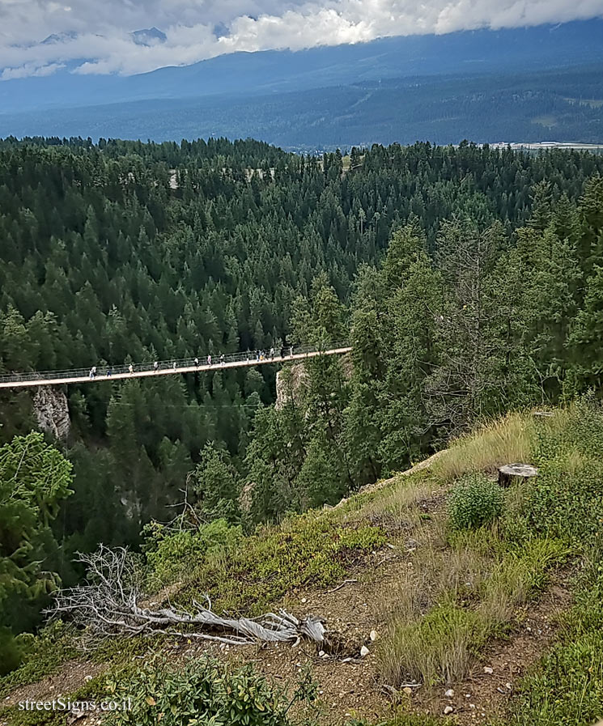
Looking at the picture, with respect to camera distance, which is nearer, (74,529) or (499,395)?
(499,395)

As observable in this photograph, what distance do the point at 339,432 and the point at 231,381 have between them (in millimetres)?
28906

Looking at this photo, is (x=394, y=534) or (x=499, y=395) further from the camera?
(x=499, y=395)

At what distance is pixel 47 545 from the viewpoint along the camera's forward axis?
29088mm

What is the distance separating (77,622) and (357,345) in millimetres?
16291

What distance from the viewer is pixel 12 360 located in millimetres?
42281

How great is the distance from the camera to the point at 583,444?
8898mm

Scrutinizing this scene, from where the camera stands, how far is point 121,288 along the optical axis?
63.9 metres

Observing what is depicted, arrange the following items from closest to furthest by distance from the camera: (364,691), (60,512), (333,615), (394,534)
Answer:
(364,691), (333,615), (394,534), (60,512)

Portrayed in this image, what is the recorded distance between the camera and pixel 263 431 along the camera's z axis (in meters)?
31.0

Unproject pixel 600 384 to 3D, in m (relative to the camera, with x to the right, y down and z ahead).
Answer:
(9.69, 0.71, 18.64)

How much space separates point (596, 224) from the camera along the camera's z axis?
25723 millimetres

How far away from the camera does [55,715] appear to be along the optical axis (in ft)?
20.0

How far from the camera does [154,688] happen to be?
379 cm

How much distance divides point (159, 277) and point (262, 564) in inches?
2663

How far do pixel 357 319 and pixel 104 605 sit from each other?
17093 millimetres

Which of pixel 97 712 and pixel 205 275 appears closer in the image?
pixel 97 712

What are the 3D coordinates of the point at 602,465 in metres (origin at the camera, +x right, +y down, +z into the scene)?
(4.15, 1.42, 7.92)

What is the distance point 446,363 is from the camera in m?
20.4

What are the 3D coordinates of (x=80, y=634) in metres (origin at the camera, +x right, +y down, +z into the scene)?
(-3.23, 3.96, 8.39)

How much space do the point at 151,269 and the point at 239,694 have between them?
242ft

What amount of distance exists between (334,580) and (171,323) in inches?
2298

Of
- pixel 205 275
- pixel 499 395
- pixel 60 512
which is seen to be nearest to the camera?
pixel 499 395
